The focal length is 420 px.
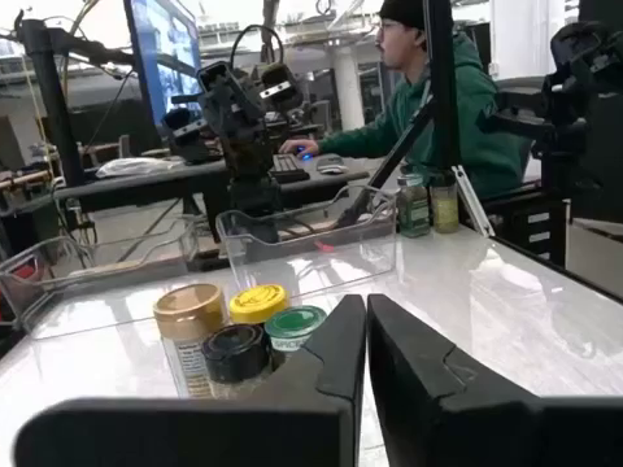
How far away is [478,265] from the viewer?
60.5cm

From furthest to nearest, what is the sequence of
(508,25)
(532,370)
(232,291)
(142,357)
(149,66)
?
(508,25), (149,66), (232,291), (142,357), (532,370)

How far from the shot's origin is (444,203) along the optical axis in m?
0.750

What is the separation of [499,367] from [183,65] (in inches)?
51.74

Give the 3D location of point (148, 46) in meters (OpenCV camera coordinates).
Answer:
(-0.410, -0.473, 1.075)

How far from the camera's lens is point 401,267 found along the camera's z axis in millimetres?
642

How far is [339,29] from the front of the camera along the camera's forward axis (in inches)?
162.55

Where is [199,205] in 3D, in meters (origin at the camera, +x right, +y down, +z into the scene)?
(-0.300, -0.074, 1.142)

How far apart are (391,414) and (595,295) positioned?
0.504 meters

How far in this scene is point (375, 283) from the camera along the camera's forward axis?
0.606 metres

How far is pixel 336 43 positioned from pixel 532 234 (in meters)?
3.832

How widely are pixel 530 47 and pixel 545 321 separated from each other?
3.893 metres

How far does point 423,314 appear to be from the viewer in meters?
0.497

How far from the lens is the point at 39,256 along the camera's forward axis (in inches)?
27.40

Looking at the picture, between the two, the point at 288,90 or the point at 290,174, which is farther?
the point at 290,174

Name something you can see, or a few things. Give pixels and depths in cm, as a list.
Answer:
- green lid [295,323]: 29.6 cm
- yellow lid [255,302]: 34.1 cm
- black lid [232,349]: 28.2 cm
- tan lid [190,311]: 33.7 cm
- table [505,331]: 43.5 cm

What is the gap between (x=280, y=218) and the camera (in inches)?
29.57

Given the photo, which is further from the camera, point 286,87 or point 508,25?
point 508,25
